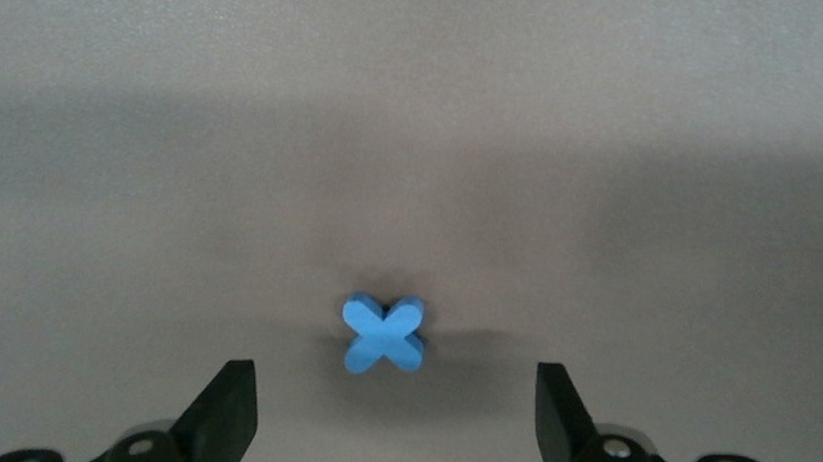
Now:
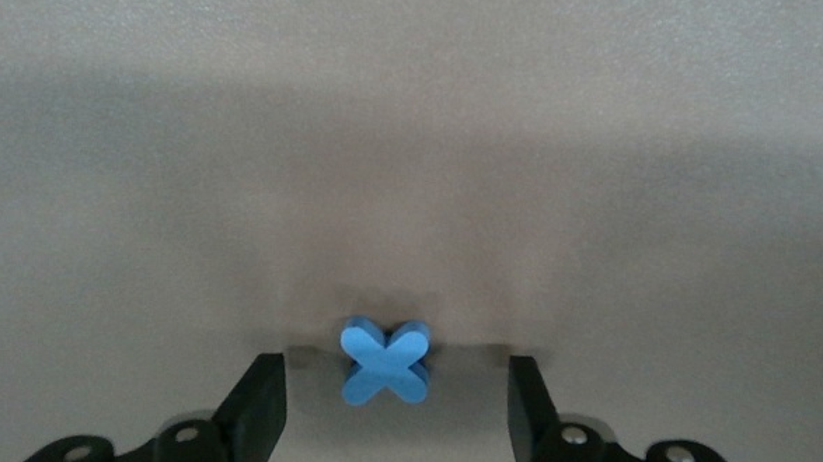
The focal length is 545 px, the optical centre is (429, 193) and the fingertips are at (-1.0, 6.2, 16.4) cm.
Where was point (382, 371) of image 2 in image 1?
[381, 342]
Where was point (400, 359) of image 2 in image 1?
[396, 330]
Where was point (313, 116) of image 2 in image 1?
[316, 111]
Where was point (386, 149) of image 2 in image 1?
[381, 140]
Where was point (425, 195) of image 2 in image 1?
[418, 181]
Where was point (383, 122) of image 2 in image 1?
[378, 116]
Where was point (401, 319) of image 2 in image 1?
[397, 295]
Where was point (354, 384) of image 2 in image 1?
[354, 353]
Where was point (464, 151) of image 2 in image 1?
[453, 141]
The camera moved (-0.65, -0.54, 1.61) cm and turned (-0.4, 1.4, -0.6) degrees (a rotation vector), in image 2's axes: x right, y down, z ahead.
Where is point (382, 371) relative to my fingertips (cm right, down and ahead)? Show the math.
In image 1: (381, 342)
Lens distortion: small
Without the rotation = (381, 342) rotated by (0.4, -1.4, 0.6) degrees = (366, 338)
Shift in y = 338 − 371 = -33 px
Pixels from centre = 338 − 193 = 145 px
Depth = (focal length × move down − pixels from centre × move ahead) / shift = (545 × (-0.54) − 145 × 1.61) / (-33) = (-294.3 − 233.45) / (-33) = -527.75 / (-33) = 16.0 cm
Right of the camera = (x − centre x) × depth / focal length = (382 − 429) × 16.0 / 545 = -1.4 cm
Down from the camera = (y − centre y) × depth / focal length = (371 − 193) × 16.0 / 545 = 5.2 cm
Offset = (right, down, depth) − fingertips = (-1.4, 5.2, 16.0) − (-1.0, 6.2, 16.4) = (-0.4, -1.0, -0.4) cm
Is that point where the fingertips would close? maybe
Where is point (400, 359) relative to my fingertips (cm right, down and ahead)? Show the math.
In image 1: (396, 330)
Lens distortion: small
Without the rotation = (396, 330) rotated by (0.4, -1.4, 0.6) degrees = (381, 326)
Shift in y = 326 − 359 = -33 px
Pixels from centre = 326 − 193 = 133 px
Depth = (focal length × move down − pixels from centre × move ahead) / shift = (545 × (-0.54) − 133 × 1.61) / (-33) = (-294.3 − 214.13) / (-33) = -508.43 / (-33) = 15.4 cm
Right of the camera = (x − centre x) × depth / focal length = (400 − 429) × 15.4 / 545 = -0.8 cm
Down from the camera = (y − centre y) × depth / focal length = (359 − 193) × 15.4 / 545 = 4.7 cm
Offset = (right, down, depth) − fingertips = (-0.8, 4.7, 15.4) − (-1.0, 6.2, 16.4) = (0.2, -1.5, -1.0) cm
Is that point where the fingertips would close? maybe
